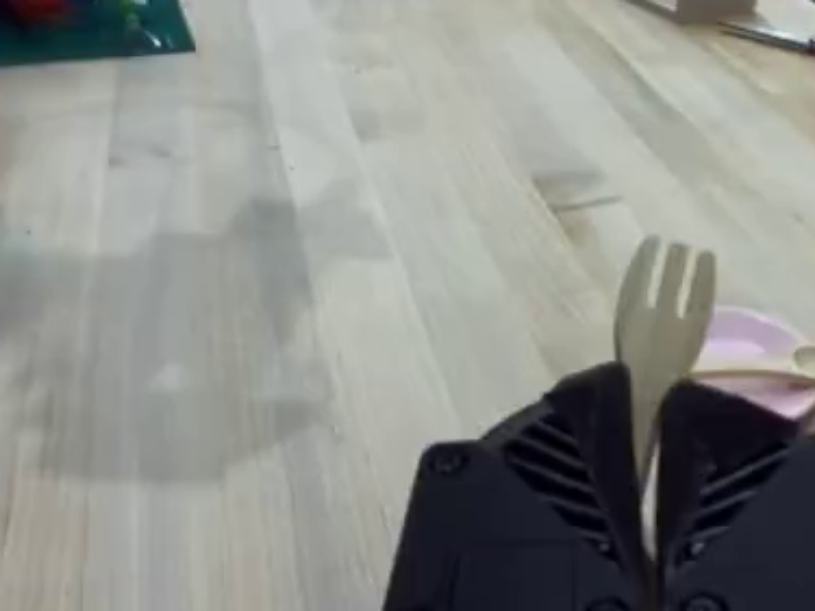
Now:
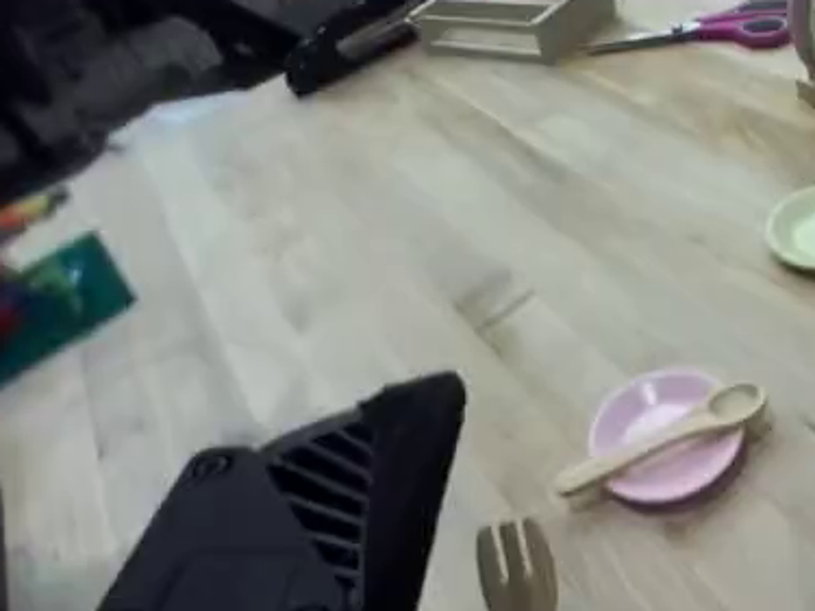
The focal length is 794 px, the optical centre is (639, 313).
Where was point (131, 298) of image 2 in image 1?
[190, 46]
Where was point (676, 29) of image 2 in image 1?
[814, 41]
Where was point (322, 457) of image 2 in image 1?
on the gripper
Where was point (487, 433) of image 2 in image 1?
[541, 300]
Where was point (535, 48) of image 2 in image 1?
[671, 5]
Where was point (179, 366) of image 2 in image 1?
[222, 121]
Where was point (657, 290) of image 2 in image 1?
[749, 243]
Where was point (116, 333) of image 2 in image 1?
[164, 67]
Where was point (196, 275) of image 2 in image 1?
[266, 53]
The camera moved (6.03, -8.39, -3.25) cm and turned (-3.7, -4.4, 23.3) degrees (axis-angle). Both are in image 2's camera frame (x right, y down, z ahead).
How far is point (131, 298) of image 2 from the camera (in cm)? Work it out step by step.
In image 1: (190, 46)
Lens distortion: small
With the camera's turn undone = (190, 46) rotated by (3.7, 4.4, -23.3) degrees = (184, 186)
Shift in y = 186 - 298 = -112 px
Pixels from centre = 186 - 313 = -127 px
Depth = (focal length * move down - pixels from centre * move ahead) / shift = (794 * (-8.39) - (-127) * (-3.25)) / (-112) = (-6661.66 - 412.75) / (-112) = -7074.41 / (-112) = 63.2 cm
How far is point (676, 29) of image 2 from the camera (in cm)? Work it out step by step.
In image 1: (814, 41)
Lens distortion: small
With the camera's turn undone = (814, 41) rotated by (3.7, 4.4, -23.3) degrees = (744, -83)
Shift in y = -83 - 29 = -112 px
Pixels from centre = -83 - 313 = -396 px
Depth = (focal length * move down - pixels from centre * move ahead) / shift = (794 * (-8.39) - (-396) * (-3.25)) / (-112) = (-6661.66 - 1287) / (-112) = -7948.66 / (-112) = 71.0 cm
